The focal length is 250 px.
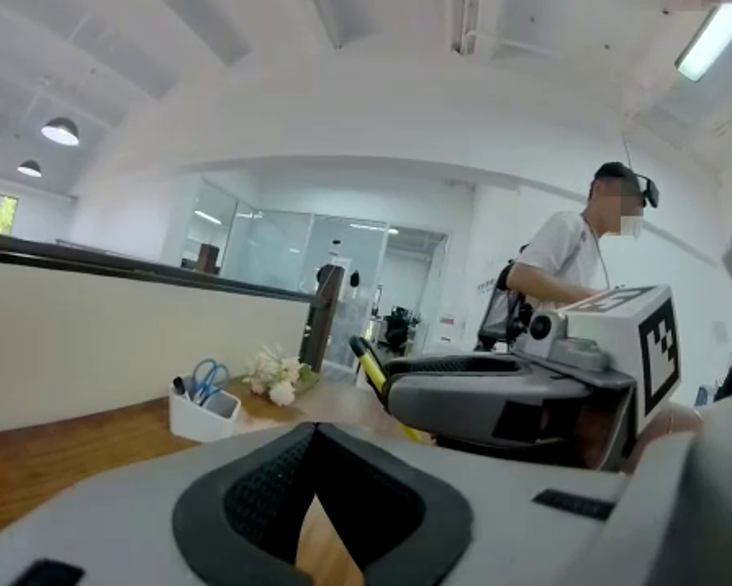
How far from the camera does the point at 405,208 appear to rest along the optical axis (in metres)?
3.288

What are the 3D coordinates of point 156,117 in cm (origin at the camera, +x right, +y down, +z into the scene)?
(-252.6, -234.2, 208.5)

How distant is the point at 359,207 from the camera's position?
3340 mm

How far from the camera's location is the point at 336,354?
344.2 centimetres

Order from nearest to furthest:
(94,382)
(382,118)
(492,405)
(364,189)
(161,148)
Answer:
(492,405) → (94,382) → (382,118) → (161,148) → (364,189)

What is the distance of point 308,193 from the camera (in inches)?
133.61

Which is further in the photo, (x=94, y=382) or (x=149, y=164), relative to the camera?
(x=149, y=164)

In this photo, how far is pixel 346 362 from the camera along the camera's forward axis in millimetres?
3434

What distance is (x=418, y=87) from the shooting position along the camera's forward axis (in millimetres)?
1704

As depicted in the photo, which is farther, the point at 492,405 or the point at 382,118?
the point at 382,118

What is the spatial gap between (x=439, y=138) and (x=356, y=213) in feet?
5.966

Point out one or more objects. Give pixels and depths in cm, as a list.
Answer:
- knife (372, 364): 12.7 cm

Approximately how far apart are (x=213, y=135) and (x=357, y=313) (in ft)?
9.085

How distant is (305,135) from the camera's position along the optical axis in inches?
70.37

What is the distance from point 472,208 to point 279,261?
2.815 meters

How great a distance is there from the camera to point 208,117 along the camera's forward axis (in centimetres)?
196.1

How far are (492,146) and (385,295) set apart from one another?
2718 mm

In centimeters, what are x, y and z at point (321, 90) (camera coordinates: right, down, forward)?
(-30.5, -176.4, 180.9)
